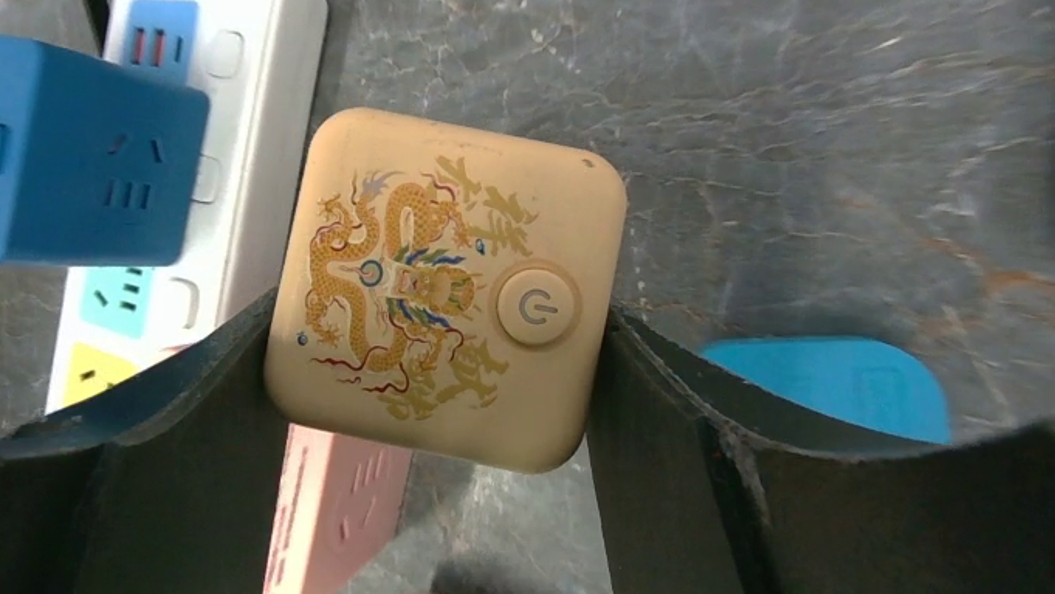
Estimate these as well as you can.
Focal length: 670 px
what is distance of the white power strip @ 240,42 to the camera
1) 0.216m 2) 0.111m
1
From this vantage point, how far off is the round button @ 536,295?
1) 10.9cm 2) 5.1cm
1
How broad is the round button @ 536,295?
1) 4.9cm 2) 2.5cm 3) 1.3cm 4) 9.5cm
3
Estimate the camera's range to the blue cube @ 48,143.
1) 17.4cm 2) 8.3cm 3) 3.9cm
1
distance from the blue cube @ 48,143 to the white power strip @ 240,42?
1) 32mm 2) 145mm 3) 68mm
3
